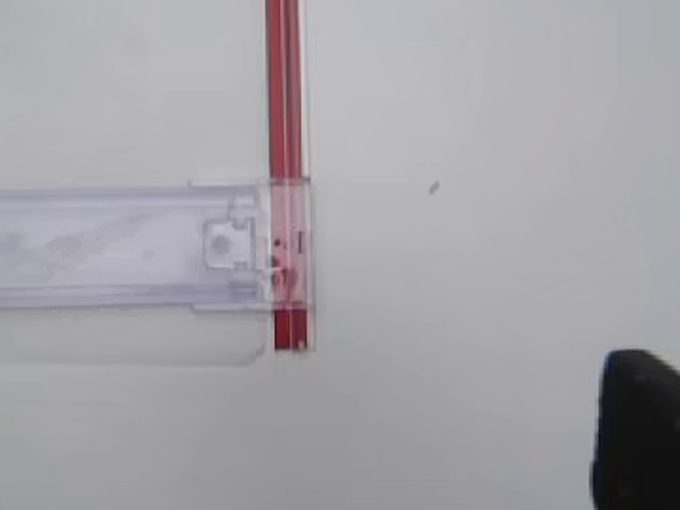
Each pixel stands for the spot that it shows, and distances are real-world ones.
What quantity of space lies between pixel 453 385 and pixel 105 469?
105 millimetres

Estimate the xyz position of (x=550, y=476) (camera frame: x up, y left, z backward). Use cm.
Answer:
(-6.4, -6.1, -28.2)

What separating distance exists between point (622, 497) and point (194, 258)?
0.178 metres

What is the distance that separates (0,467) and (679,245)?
210 mm

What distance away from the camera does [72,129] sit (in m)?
0.272

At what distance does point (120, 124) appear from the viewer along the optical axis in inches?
10.75

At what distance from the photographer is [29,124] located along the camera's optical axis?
0.890 feet

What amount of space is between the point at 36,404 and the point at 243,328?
0.209 ft

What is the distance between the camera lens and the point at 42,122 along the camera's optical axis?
0.891 feet

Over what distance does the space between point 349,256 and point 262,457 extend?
6.4 cm

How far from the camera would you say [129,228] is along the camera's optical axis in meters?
0.273

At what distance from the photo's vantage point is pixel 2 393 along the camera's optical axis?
272 mm

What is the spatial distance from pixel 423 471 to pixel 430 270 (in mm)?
58

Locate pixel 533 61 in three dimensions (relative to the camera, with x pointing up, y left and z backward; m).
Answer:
(0.059, -0.059, -0.282)

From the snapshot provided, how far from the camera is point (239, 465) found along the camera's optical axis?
276 mm

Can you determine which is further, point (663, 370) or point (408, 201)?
point (408, 201)

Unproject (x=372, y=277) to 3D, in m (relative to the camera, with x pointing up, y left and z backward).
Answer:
(-0.007, -0.010, -0.279)

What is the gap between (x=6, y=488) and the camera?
10.70 inches

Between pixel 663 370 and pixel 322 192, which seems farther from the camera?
pixel 322 192

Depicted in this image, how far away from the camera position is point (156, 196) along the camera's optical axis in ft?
0.899
